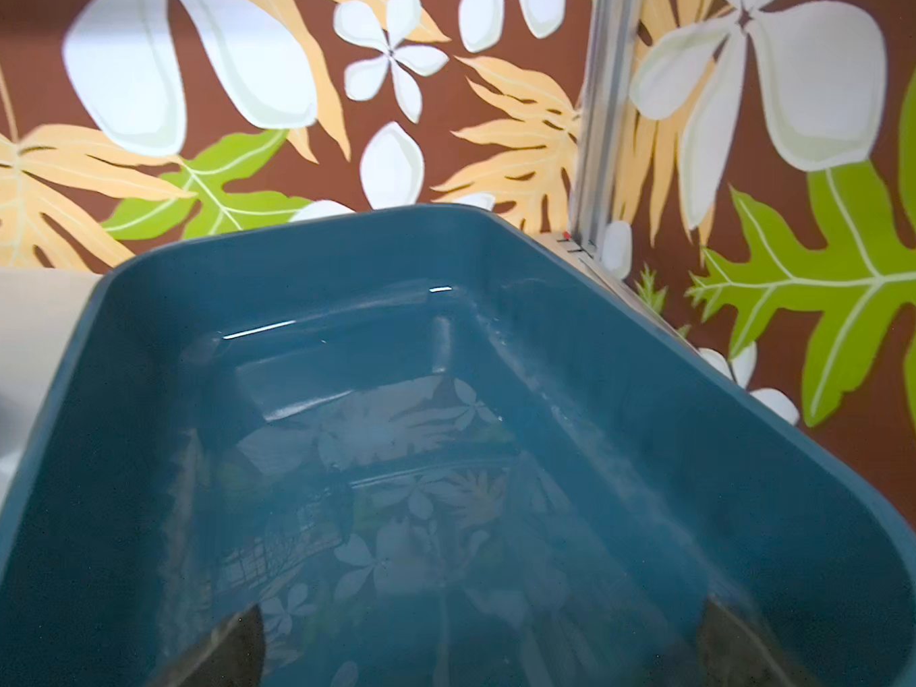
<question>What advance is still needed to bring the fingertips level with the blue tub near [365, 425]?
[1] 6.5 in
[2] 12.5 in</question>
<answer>[1]</answer>
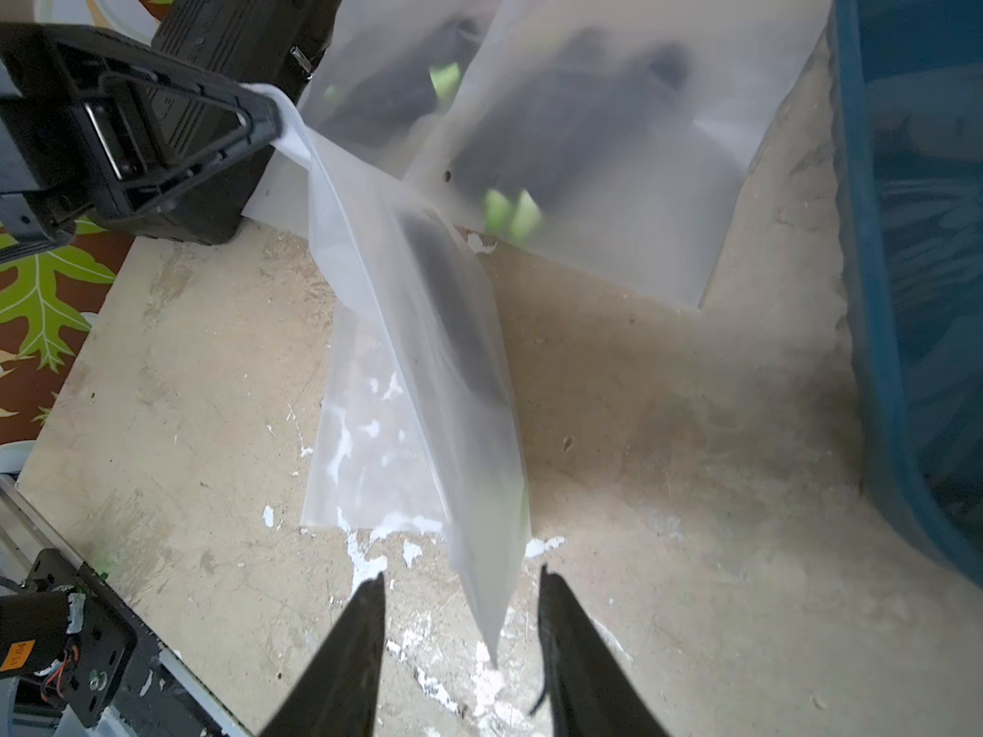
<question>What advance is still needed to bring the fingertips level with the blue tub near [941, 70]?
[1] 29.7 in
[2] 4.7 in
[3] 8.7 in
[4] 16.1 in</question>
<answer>[3]</answer>
